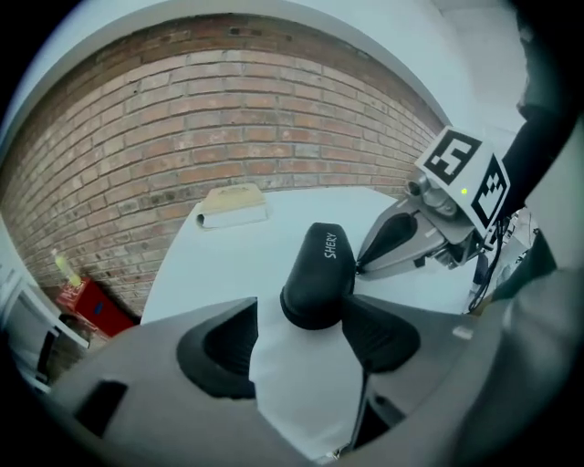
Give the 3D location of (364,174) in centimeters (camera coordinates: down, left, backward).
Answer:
(-31.6, -37.5, -67.8)

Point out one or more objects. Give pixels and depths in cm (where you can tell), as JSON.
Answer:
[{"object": "white table", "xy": [229, 265], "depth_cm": 19.9}, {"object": "black oval fabric glasses case", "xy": [318, 275]}]

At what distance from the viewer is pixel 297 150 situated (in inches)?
19.42

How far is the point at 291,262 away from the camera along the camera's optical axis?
0.699 feet

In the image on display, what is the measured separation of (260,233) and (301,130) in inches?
17.42

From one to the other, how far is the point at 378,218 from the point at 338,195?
0.363 metres

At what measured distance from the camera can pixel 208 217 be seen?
26.9cm

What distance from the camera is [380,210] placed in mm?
412

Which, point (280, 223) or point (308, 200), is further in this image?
point (308, 200)

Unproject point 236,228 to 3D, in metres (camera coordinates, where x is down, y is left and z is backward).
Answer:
(-0.008, 0.131, -0.292)

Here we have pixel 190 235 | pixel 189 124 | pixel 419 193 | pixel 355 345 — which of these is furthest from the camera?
pixel 189 124

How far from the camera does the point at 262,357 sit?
0.100 m

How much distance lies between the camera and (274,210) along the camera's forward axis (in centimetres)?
38.1

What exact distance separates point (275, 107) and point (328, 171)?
0.343 meters

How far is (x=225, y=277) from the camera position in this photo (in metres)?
0.180

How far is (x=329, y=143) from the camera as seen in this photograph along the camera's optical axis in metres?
0.525

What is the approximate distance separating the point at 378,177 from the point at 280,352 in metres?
0.920

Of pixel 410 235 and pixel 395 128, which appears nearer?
pixel 410 235
